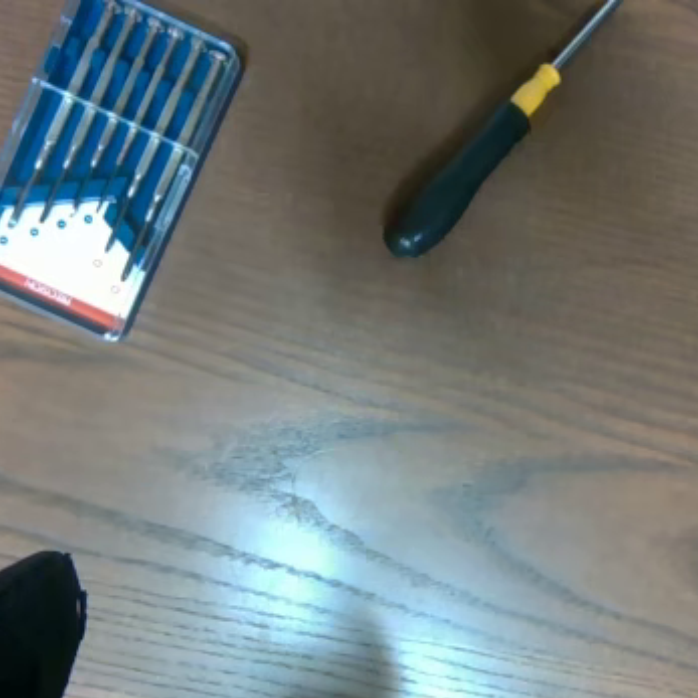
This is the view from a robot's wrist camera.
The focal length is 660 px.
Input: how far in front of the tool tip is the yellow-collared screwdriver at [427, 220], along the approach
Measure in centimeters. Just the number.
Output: 19.1
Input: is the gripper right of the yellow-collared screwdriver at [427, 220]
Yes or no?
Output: No
